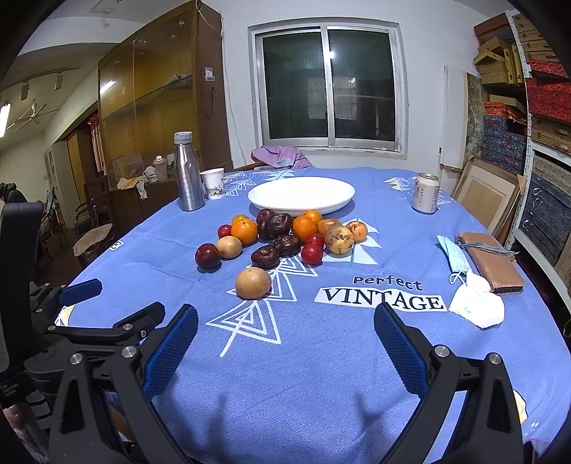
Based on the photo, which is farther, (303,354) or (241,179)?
(241,179)

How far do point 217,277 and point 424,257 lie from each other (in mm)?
325

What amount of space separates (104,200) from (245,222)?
187.7 centimetres

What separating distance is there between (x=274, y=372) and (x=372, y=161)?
65.21 inches

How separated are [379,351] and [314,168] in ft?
2.452

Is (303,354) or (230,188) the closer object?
(303,354)

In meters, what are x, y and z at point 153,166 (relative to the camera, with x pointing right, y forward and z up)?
(-0.961, 1.299, 0.552)

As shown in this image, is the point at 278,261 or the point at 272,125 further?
the point at 272,125

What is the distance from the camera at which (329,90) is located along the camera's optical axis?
4.453ft

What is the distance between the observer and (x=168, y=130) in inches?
50.13

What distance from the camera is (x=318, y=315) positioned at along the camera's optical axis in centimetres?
22.9

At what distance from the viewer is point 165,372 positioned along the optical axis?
0.068 meters

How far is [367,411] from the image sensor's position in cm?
13.0

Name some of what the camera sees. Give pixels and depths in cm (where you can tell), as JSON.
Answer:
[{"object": "can", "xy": [425, 193], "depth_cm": 42.9}, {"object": "mask", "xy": [455, 257], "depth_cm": 27.3}, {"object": "brown wallet", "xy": [494, 262]}, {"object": "window", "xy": [328, 86]}, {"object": "tissue", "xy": [476, 303]}]

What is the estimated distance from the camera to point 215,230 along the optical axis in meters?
0.443

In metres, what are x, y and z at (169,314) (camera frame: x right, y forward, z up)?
(-0.149, 0.240, -0.090)

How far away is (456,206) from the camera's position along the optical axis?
46.0 centimetres

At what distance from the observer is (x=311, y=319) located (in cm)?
22.6
